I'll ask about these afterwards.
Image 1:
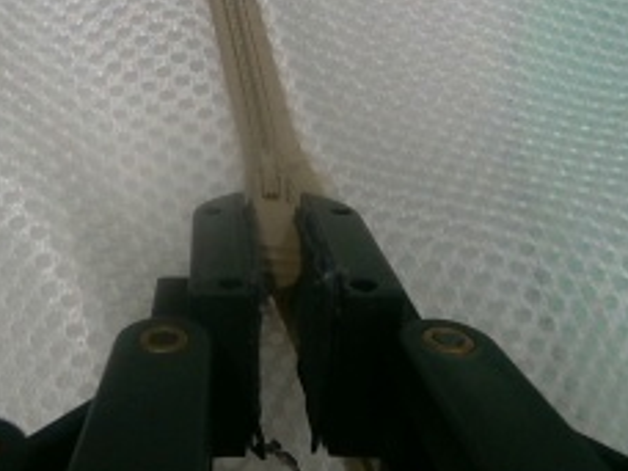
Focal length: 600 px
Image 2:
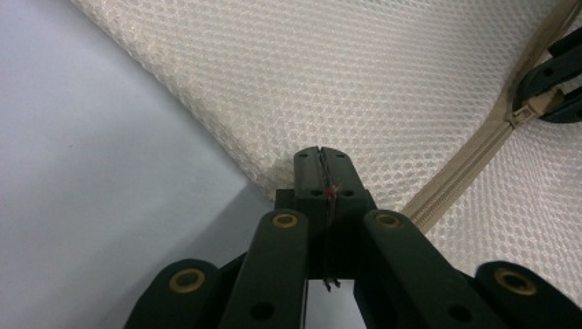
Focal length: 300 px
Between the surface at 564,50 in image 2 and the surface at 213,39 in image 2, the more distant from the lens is the surface at 564,50 in image 2.
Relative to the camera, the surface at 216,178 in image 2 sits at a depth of 10.8 cm.
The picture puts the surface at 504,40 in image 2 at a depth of 16.1 cm.
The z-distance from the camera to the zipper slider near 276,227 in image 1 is 10.0 cm.
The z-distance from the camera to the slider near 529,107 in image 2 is 14.5 cm.
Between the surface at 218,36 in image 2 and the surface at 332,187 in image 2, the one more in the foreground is the surface at 332,187 in image 2.
